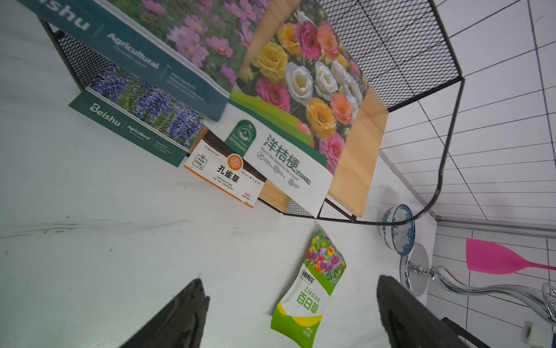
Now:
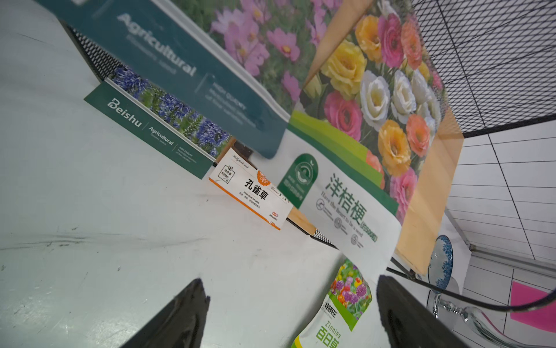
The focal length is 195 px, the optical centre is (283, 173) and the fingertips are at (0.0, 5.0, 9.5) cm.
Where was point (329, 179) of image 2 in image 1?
[266, 138]
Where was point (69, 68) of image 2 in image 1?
[54, 81]
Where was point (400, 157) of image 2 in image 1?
[326, 124]
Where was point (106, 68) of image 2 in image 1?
[86, 78]
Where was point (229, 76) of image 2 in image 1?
[181, 67]
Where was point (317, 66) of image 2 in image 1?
[249, 60]
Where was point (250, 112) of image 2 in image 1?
[199, 91]
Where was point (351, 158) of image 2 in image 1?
[283, 124]
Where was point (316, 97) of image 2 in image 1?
[249, 81]
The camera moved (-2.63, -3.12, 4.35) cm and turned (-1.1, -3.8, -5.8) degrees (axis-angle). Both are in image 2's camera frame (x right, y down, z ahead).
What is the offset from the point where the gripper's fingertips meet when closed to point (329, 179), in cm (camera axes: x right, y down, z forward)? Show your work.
In image 1: (266, 138)
Lens distortion: small
Without the rotation = (266, 138) rotated by (1.1, 3.8, 5.8) degrees = (283, 133)
Disparity in x = 283 - 329 = -46 px
Pixels from centre = 283 - 283 = 0 px
Depth = (focal length · move right - pixels from centre · move ahead) / disparity = (195 · (-2.63) - 0 · 4.35) / (-46) = (-512.85 - 0) / (-46) = -512.85 / (-46) = 11.1 cm
Right of the camera = (x - centre x) · depth / focal length = (329 - 283) · 11.1 / 195 = 2.6 cm
Down from the camera = (y - centre y) · depth / focal length = (179 - 173) · 11.1 / 195 = 0.3 cm
Offset = (right, down, depth) - fingertips = (2.6, 0.3, 11.1) - (0.0, 5.0, 9.5) = (2.6, -4.7, 1.6) cm
Between the fingers? no
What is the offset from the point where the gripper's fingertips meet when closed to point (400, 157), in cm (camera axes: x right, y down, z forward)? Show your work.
In image 1: (326, 124)
Lens distortion: small
Without the rotation = (326, 124) rotated by (1.1, 3.8, 5.8) degrees = (345, 124)
Disparity in x = 345 - 400 = -55 px
Pixels from centre = 345 - 283 = 62 px
Depth = (focal length · move right - pixels from centre · move ahead) / disparity = (195 · (-2.63) - 62 · 4.35) / (-55) = (-512.85 - 269.7) / (-55) = -782.55 / (-55) = 14.2 cm
Right of the camera = (x - centre x) · depth / focal length = (400 - 283) · 14.2 / 195 = 8.5 cm
Down from the camera = (y - centre y) · depth / focal length = (157 - 173) · 14.2 / 195 = -1.2 cm
Offset = (right, down, depth) - fingertips = (8.5, -1.2, 14.2) - (0.0, 5.0, 9.5) = (8.5, -6.2, 4.7) cm
Between the fingers? no
